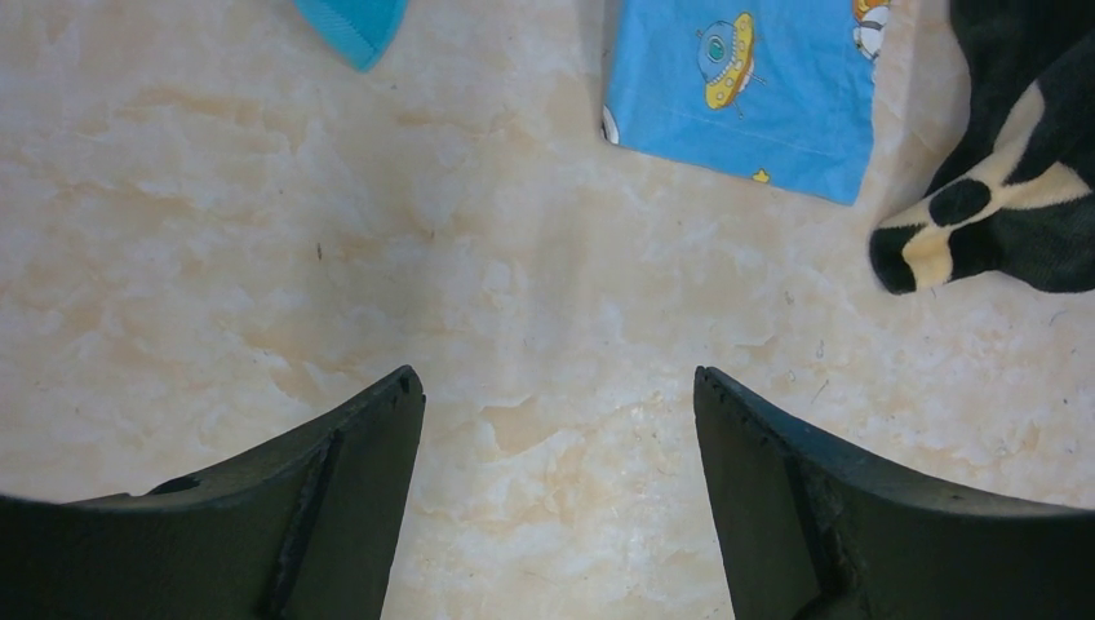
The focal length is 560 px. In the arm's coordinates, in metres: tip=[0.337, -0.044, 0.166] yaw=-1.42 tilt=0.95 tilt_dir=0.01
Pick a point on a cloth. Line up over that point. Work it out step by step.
Cloth: at (743, 74)
Where the gripper would land: (503, 365)
Gap right in the picture ≈ 0.137 m
Gap up in the picture ≈ 0.166 m
Picture right, in the arm's axes = (cos(yaw), sin(yaw)) = (cos(-1.42), sin(-1.42)) = (0.150, -0.989)
Picture up, in the arm's axes = (-sin(yaw), cos(yaw)) = (0.989, 0.150)
Move = gap right · picture right + gap up · picture up = 0.137 · (0.150, -0.989) + 0.166 · (0.989, 0.150) = (0.185, -0.111) m
Target = tip + move = (0.337, -0.044) + (0.185, -0.111) = (0.522, -0.155) m
Length of the move = √(0.185² + (-0.111)²) = 0.216 m
Lined up already (within 0.02 m)? 0.216 ≥ 0.02, so no
